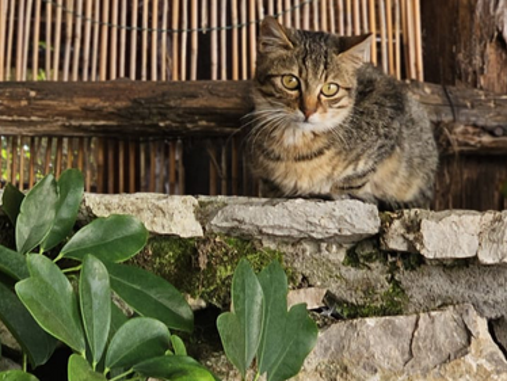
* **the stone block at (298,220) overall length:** 0.17 m
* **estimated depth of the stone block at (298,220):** 1.33 m
